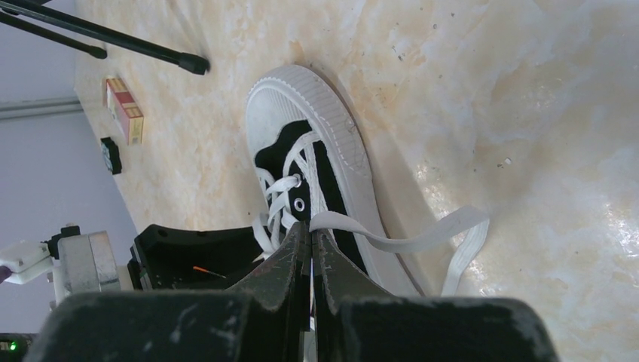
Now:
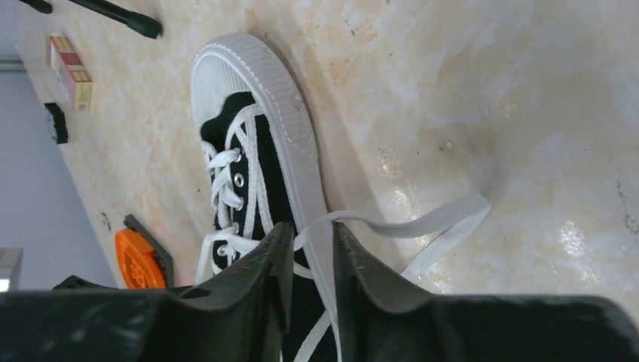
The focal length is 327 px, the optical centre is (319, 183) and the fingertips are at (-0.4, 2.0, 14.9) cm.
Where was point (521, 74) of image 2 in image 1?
[583, 88]
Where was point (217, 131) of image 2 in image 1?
[273, 158]
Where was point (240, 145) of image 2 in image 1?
[299, 171]
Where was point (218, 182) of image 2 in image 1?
[275, 207]
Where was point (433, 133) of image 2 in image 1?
[490, 150]
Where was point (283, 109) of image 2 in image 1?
[338, 134]
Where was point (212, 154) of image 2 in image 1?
[269, 181]
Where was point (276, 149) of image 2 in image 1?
[335, 173]
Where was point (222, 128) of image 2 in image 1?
[279, 155]
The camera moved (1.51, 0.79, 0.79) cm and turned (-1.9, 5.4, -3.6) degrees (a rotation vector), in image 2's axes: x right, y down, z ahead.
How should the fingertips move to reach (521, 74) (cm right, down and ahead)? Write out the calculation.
Match in image 1: (583, 88)
Lens distortion: small
With the camera's turn undone = (583, 88) rotated by (1.9, -5.4, 3.6) degrees = (543, 98)
Shift in y = 98 - 74 = 24 px
Pixels from centre = 98 - 183 = -85 px
Depth = (focal length * move down - pixels from centre * move ahead) / shift = (327 * 0.79 - (-85) * 0.79) / 24 = (258.33 - (-67.15)) / 24 = 325.48 / 24 = 13.6 cm
Right of the camera = (x - centre x) * depth / focal length = (521 - 319) * 13.6 / 327 = 8.4 cm
Down from the camera = (y - centre y) * depth / focal length = (74 - 183) * 13.6 / 327 = -4.5 cm
Offset = (right, down, depth) - fingertips = (8.4, -4.5, 13.6) - (-0.4, 2.0, 14.9) = (8.8, -6.5, -1.3) cm
If I closed now, would that point be between the fingertips? no
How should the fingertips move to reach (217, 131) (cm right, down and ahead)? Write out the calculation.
Match in image 1: (273, 158)
Lens distortion: small
With the camera's turn undone = (273, 158) rotated by (1.9, -5.4, 3.6) degrees = (243, 143)
Shift in x = 243 - 217 = 26 px
Pixels from centre = 243 - 319 = -76 px
Depth = (focal length * move right - pixels from centre * move ahead) / shift = (327 * 1.51 - (-76) * 0.79) / 26 = (493.77 - (-60.04)) / 26 = 553.81 / 26 = 21.3 cm
Right of the camera = (x - centre x) * depth / focal length = (217 - 319) * 21.3 / 327 = -6.6 cm
Down from the camera = (y - centre y) * depth / focal length = (131 - 183) * 21.3 / 327 = -3.4 cm
Offset = (right, down, depth) - fingertips = (-6.6, -3.4, 21.3) - (-0.4, 2.0, 14.9) = (-6.2, -5.4, 6.4) cm
If I closed now, would that point be between the fingertips? no
